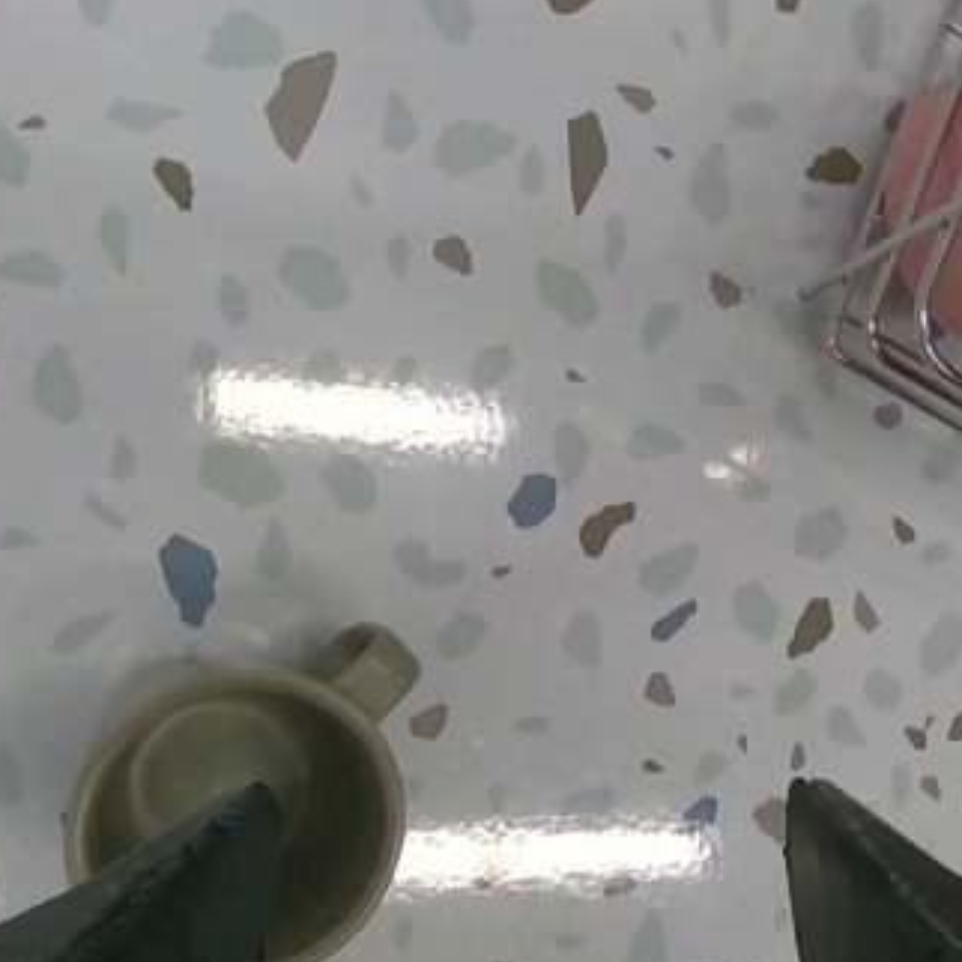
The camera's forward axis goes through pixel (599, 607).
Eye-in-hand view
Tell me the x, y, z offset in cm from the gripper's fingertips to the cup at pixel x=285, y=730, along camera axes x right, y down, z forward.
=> (-6.6, 0.5, 12.9)
